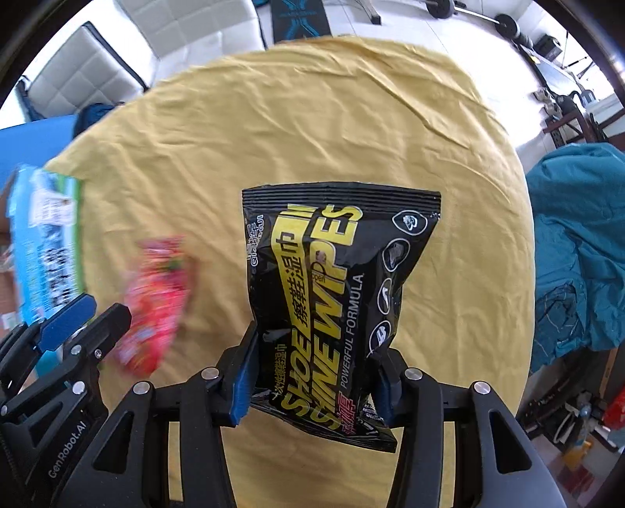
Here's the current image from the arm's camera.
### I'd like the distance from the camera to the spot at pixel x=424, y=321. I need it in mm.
Approx. 177 millimeters.

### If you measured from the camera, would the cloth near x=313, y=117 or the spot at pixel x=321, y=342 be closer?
The spot at pixel x=321, y=342.

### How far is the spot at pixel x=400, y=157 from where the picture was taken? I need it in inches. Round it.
Approx. 7 inches.

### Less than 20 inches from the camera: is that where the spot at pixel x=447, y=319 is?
Yes.

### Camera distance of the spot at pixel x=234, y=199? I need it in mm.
Approx. 188 millimeters.

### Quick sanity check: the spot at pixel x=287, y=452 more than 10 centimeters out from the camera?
Yes.

